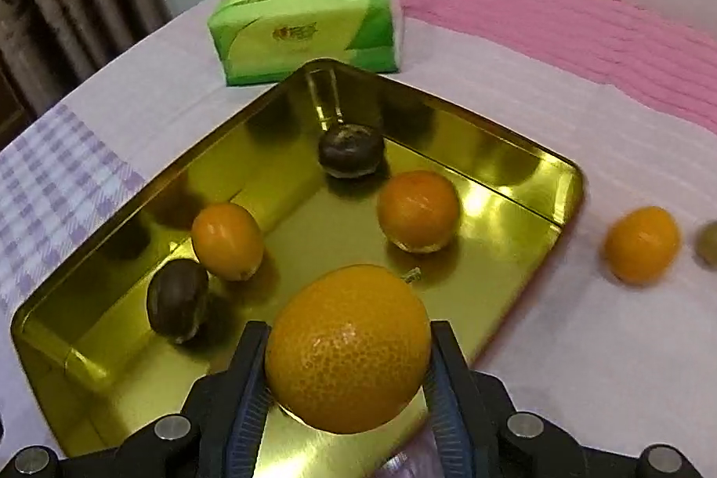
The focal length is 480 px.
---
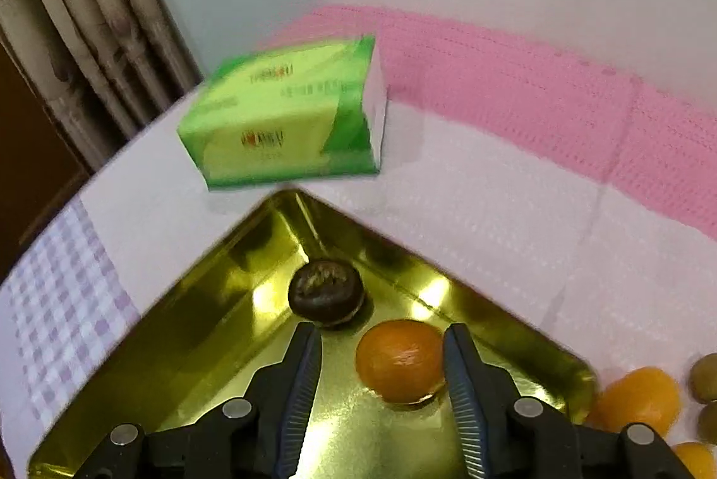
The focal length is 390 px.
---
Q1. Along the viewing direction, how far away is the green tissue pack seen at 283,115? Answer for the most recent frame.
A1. ~216mm

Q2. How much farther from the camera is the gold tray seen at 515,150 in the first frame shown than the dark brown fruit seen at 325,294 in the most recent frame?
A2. 33mm

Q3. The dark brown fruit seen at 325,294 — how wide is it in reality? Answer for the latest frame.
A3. ~38mm

